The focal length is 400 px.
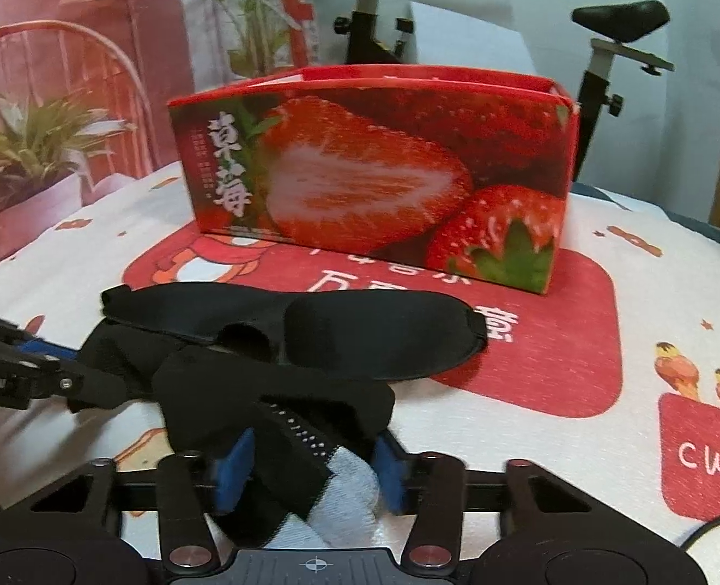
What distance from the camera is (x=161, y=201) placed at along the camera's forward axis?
1.519 feet

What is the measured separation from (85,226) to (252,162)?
11.66 inches

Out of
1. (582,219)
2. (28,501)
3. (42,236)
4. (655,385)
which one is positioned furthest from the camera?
(42,236)

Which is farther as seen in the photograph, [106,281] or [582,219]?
[582,219]

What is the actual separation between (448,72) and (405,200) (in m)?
0.239

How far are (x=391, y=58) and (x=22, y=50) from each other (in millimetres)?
842

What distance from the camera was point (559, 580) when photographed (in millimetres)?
44

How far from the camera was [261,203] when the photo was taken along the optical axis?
31.8cm

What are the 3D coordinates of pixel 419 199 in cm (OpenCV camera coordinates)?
(3.9, -6.1, 26.1)

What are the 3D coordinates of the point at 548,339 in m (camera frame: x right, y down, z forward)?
(0.113, 0.025, 0.223)

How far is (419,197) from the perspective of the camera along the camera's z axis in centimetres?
26.0

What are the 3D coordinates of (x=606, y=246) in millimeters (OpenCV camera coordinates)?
(224, -47, 319)

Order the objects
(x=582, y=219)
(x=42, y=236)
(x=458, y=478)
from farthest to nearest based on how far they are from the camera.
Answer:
(x=42, y=236)
(x=582, y=219)
(x=458, y=478)

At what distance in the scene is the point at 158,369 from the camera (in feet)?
0.583

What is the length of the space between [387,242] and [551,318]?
12.5cm

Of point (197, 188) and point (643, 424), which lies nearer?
point (643, 424)

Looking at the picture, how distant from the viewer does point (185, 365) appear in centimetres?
17.5

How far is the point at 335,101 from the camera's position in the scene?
24.4cm

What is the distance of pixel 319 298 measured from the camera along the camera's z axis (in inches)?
8.49

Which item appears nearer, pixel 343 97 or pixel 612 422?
pixel 612 422

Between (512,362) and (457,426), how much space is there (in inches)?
2.19

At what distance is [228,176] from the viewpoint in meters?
0.315

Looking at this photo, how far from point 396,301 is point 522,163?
4.42 inches
